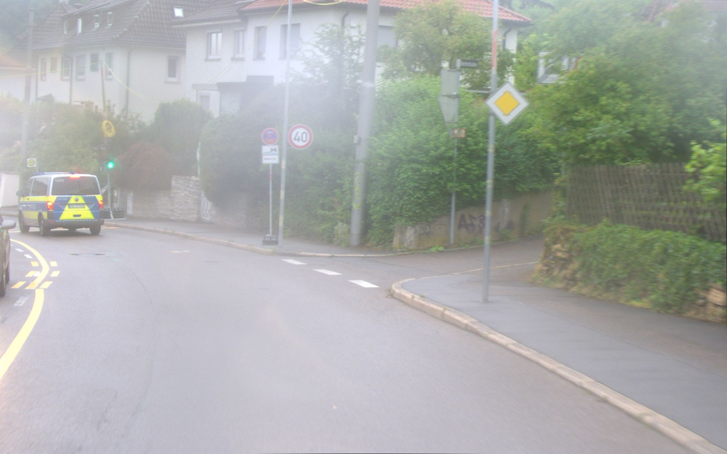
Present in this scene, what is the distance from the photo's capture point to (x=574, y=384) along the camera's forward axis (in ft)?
34.9

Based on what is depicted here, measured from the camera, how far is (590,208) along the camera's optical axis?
20.5 meters

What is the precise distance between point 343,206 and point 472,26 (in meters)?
11.1

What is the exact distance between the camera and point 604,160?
66.4 feet

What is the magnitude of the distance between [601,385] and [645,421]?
1557mm

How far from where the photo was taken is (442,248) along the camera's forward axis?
28975mm

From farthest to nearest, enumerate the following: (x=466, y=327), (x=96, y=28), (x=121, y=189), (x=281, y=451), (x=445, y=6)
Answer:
(x=96, y=28) > (x=121, y=189) > (x=445, y=6) > (x=466, y=327) > (x=281, y=451)

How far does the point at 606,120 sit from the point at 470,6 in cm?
2646

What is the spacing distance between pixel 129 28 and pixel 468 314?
57.3m

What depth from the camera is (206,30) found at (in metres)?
60.6

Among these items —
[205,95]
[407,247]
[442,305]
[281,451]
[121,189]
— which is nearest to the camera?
[281,451]

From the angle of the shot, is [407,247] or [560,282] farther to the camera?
[407,247]

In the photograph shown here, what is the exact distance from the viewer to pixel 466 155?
2948 cm

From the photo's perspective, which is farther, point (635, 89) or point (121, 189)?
point (121, 189)

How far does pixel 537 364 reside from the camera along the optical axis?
1180cm

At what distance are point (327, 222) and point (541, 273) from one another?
45.3 feet

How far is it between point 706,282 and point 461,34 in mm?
29402

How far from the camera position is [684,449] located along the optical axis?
26.1 ft

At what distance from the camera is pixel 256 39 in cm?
5629

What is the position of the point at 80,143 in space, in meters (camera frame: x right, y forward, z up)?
(-12.96, 59.87, 3.62)

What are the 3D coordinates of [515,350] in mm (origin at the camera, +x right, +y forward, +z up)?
(1514, 12697, -1249)

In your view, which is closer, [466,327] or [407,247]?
[466,327]

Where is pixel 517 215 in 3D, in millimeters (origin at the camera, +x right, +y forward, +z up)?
(3650, 30317, 153)
